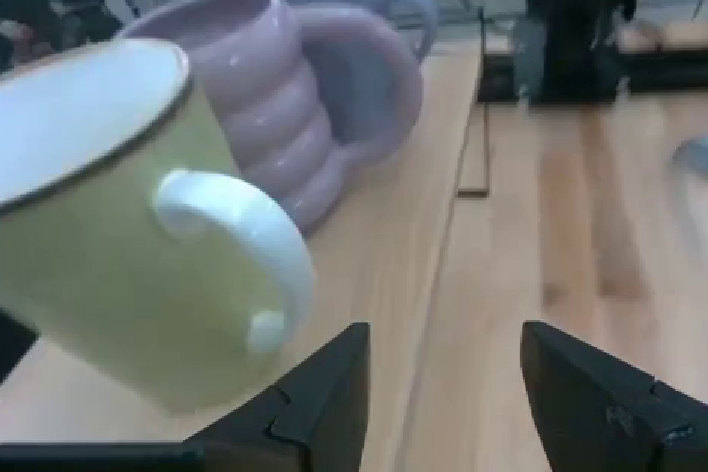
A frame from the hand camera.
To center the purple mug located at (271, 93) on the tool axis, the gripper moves 6.8 centimeters to the left and 4.7 centimeters up.
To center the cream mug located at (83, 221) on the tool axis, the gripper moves 9.8 centimeters to the left and 1.7 centimeters up.
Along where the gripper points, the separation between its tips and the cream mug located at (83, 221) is 3.2 centimeters.
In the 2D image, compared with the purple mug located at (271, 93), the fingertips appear lower.
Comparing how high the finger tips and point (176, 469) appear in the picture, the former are higher.
